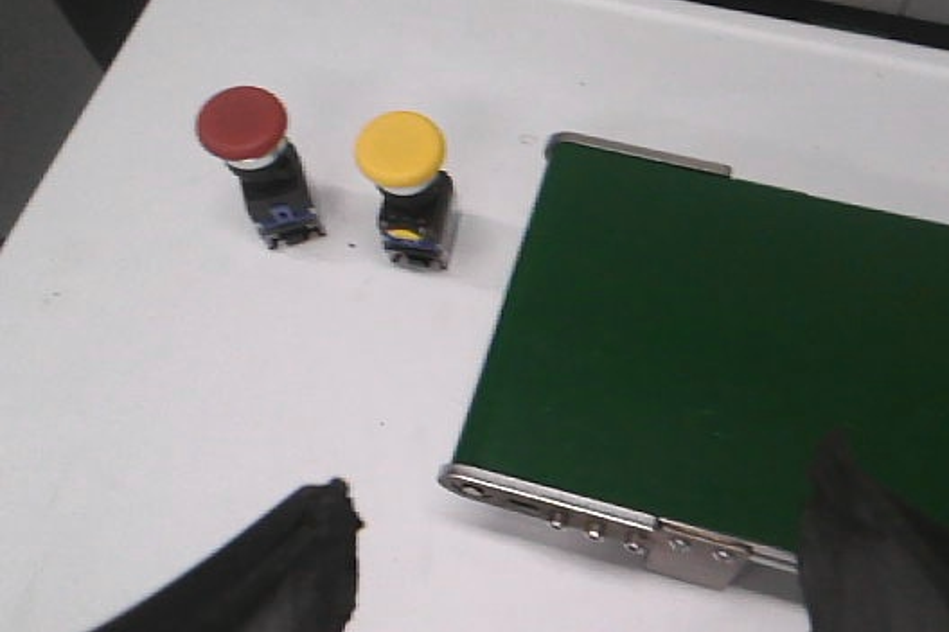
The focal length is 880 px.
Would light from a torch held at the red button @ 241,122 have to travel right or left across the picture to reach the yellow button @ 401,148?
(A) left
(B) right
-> B
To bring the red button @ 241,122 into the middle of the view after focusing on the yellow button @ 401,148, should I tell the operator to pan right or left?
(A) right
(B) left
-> B
